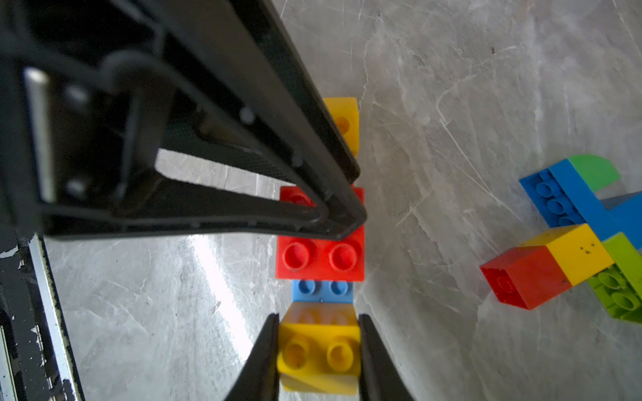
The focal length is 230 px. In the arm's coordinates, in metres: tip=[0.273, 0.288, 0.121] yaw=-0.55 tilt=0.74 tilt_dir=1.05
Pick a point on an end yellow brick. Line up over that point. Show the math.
End yellow brick: at (317, 350)
Where the gripper would land: (321, 328)
Error right in the image ≈ -0.001 m
Error up in the image ≈ -0.002 m
Image right, in the arm's axes = (cos(yaw), sin(yaw)) = (cos(-0.55), sin(-0.55)) = (0.853, -0.523)
Image up, in the arm's axes = (-sin(yaw), cos(yaw)) = (0.523, 0.853)
Move = error right × image right + error up × image up = -0.001 × (0.853, -0.523) + (-0.002) × (0.523, 0.853) = (-0.002, -0.001) m
Target = tip + move = (0.273, 0.288) + (-0.002, -0.001) = (0.271, 0.287) m
Distance to move = √((-0.002)² + (-0.001)²) = 0.002 m
Lined up to begin with (within 0.02 m)? 0.002 < 0.02, so yes
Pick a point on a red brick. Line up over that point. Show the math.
Red brick: at (319, 258)
Where the gripper would land: (321, 328)
Error right in the image ≈ 0.000 m
Error up in the image ≈ 0.027 m
Image right, in the arm's axes = (cos(yaw), sin(yaw)) = (cos(-0.55), sin(-0.55)) = (0.853, -0.523)
Image up, in the arm's axes = (-sin(yaw), cos(yaw)) = (0.523, 0.853)
Move = error right × image right + error up × image up = 0.000 × (0.853, -0.523) + 0.027 × (0.523, 0.853) = (0.014, 0.023) m
Target = tip + move = (0.273, 0.288) + (0.014, 0.023) = (0.287, 0.311) m
Distance to move = √(0.014² + 0.023²) = 0.027 m
Lined up to begin with (within 0.02 m)? 0.027 ≥ 0.02, so no
